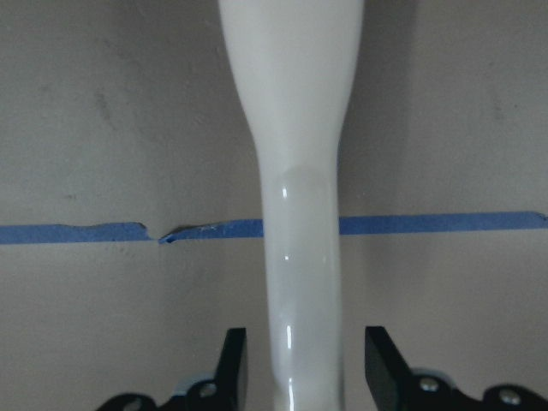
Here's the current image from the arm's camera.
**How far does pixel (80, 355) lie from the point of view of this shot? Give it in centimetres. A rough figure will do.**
Pixel (80, 355) sits about 22 centimetres away.

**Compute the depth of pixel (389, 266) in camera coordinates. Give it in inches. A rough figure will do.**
Somewhere near 8 inches.

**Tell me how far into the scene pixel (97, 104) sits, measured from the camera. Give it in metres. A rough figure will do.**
Close to 0.16 metres.

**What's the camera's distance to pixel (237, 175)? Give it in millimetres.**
Around 176 millimetres.

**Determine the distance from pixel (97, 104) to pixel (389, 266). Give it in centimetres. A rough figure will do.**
It comes to 15 centimetres.

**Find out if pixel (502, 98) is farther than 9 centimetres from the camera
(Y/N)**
Y.

